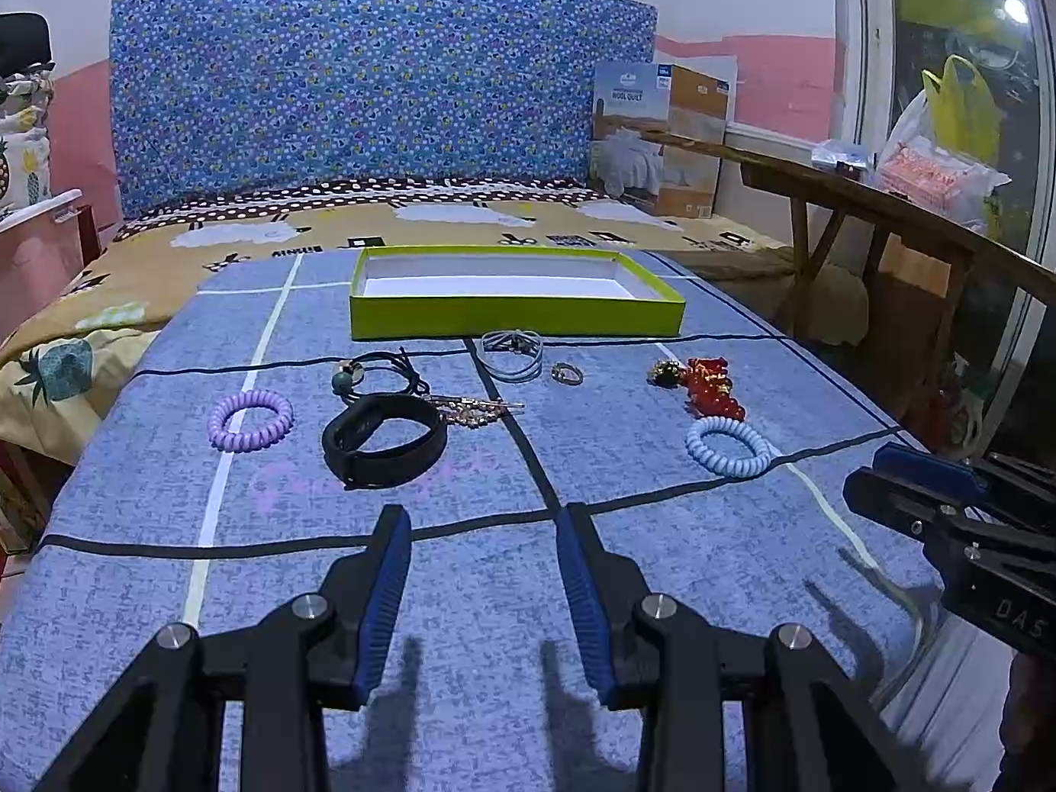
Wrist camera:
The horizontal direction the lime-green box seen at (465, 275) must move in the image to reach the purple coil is left.
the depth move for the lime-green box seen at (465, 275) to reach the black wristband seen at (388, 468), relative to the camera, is closer
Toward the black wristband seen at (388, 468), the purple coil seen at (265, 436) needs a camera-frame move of 2.9 inches right, 0.5 inches down and 0.7 inches back.
